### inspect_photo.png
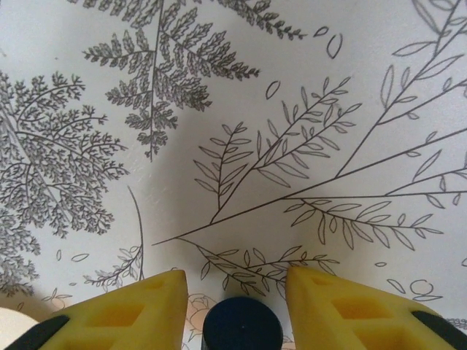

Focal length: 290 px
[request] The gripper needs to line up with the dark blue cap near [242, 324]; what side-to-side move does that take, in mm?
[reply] 1 right
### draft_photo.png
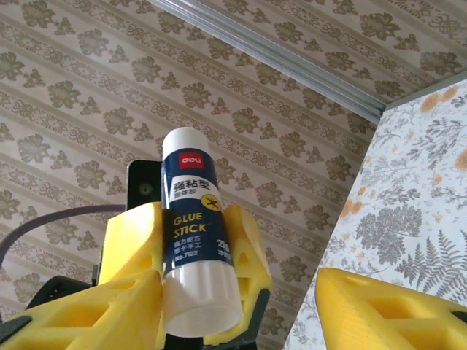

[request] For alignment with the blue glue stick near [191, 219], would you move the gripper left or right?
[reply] left
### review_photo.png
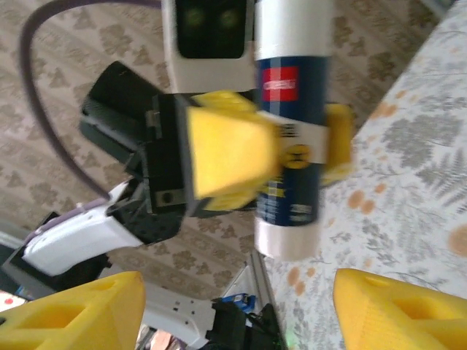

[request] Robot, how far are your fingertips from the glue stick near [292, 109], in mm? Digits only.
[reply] 59
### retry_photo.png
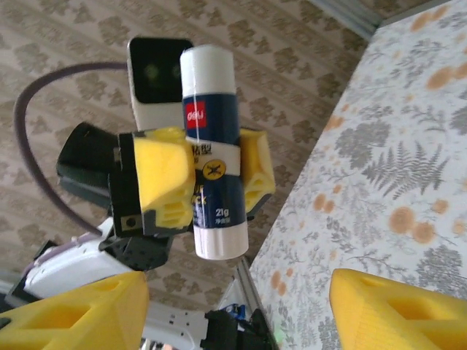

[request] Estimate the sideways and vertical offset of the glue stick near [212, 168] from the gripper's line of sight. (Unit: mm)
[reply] 11 left, then 24 up
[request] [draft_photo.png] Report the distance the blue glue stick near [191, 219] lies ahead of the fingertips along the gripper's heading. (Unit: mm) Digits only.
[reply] 14
